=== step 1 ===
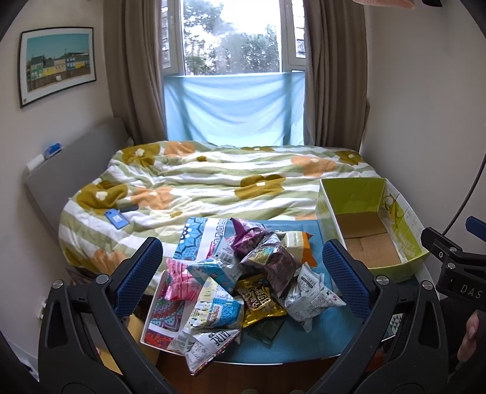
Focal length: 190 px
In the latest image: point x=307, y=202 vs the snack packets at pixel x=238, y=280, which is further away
point x=307, y=202
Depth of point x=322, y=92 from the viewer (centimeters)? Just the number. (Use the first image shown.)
114.2
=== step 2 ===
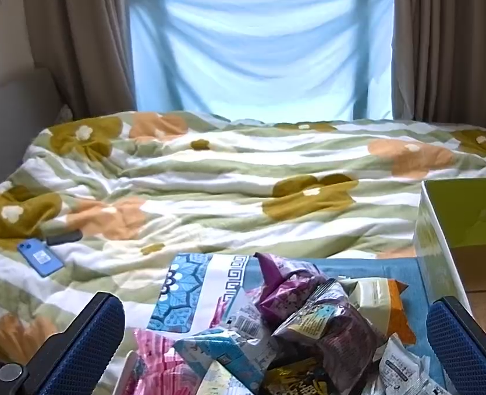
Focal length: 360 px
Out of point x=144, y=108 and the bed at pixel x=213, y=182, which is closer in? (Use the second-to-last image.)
bed at pixel x=213, y=182
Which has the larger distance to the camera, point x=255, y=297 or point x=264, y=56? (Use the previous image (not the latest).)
point x=264, y=56
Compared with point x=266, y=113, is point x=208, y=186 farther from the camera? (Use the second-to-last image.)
No.
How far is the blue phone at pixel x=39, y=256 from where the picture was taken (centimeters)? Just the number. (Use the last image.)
83.4
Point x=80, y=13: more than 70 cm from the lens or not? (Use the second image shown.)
Yes.
